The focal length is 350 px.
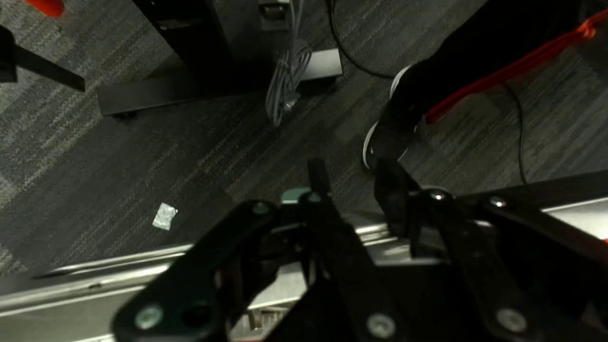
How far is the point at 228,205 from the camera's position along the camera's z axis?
100.2 centimetres

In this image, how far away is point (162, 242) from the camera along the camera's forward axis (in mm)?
985
